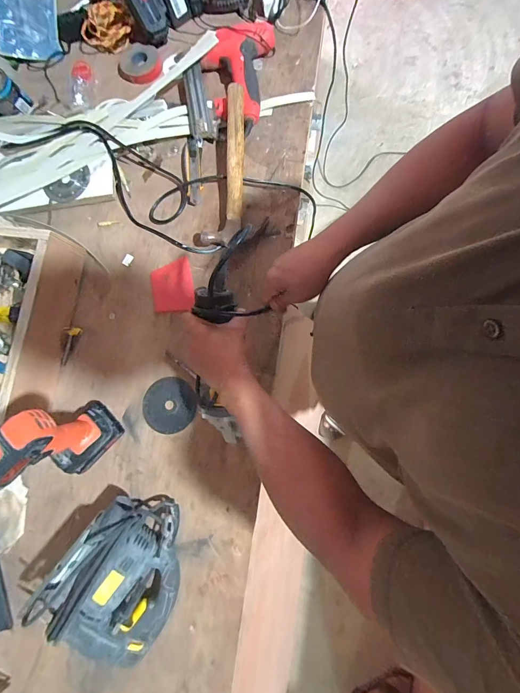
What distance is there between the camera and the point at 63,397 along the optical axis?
64.7 cm

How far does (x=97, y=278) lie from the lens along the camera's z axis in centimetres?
65.7

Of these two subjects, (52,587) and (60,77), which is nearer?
(52,587)

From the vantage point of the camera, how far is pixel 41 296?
557 millimetres

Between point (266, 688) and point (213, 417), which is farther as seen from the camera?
point (266, 688)

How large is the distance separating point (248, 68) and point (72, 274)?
1.840ft

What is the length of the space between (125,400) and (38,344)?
173 millimetres

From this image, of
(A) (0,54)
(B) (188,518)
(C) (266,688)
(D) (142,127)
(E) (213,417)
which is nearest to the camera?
(E) (213,417)

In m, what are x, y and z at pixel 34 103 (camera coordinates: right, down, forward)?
(-0.518, -0.566, 0.730)

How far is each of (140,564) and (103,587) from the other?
0.053m

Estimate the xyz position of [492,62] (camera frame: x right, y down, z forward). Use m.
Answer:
(1.190, -1.452, 1.416)

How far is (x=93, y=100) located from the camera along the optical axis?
2.434 ft

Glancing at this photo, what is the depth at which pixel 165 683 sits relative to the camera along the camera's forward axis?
599 mm

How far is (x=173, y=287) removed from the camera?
2.039ft

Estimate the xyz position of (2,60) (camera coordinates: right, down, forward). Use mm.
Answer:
(-593, -666, 728)

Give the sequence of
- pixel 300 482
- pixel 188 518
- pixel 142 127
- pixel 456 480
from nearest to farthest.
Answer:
pixel 456 480, pixel 300 482, pixel 188 518, pixel 142 127

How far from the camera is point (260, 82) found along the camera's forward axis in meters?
0.649

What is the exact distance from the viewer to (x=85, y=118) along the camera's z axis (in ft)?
2.164

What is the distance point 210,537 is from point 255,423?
304 mm

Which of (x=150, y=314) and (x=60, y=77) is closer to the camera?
(x=150, y=314)

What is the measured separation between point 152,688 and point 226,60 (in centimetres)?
116.6

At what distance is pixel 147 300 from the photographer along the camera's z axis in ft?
2.183

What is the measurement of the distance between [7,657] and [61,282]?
2.093ft
